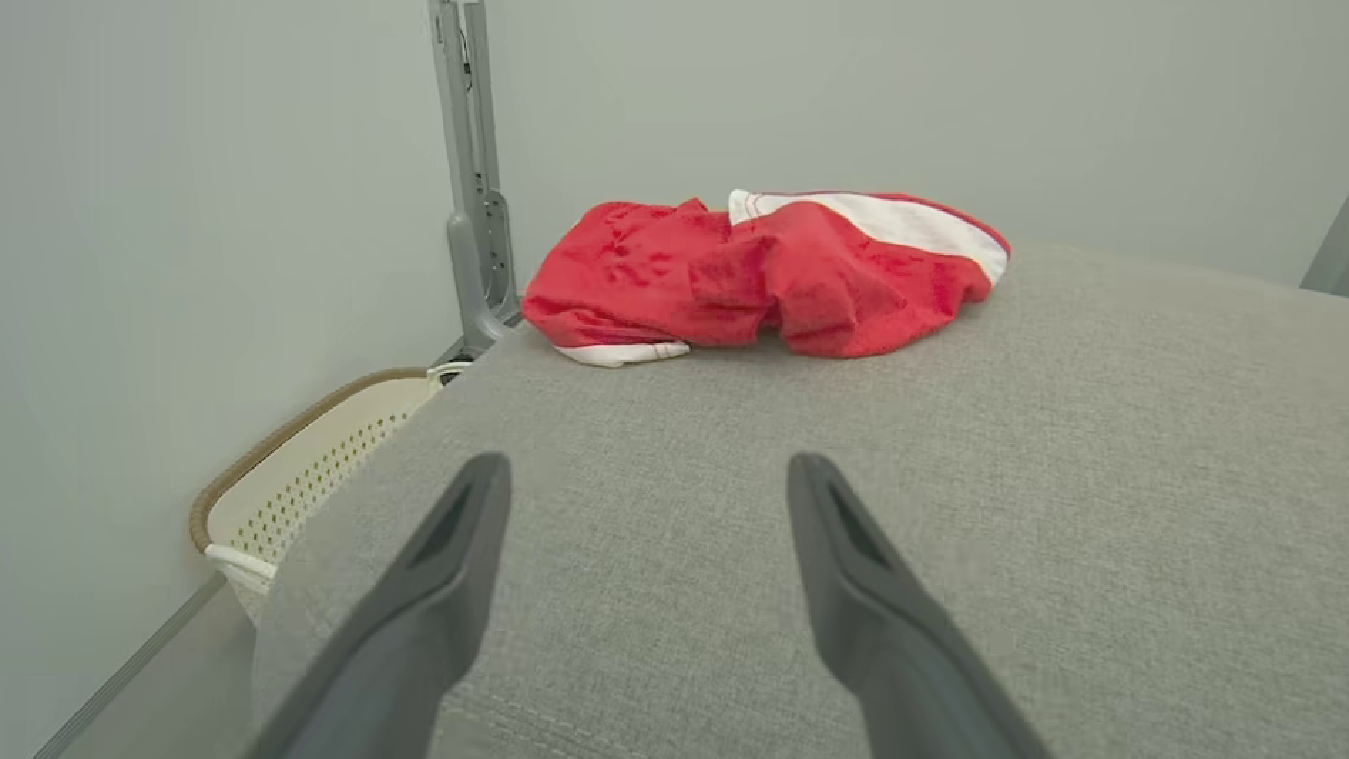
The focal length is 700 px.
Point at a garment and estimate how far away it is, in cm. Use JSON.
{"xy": [849, 269], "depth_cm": 33.6}
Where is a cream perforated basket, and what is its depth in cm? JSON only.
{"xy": [248, 514], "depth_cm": 60.5}
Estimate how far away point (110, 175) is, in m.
0.459
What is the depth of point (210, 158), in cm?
53.3
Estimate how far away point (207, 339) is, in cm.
56.1
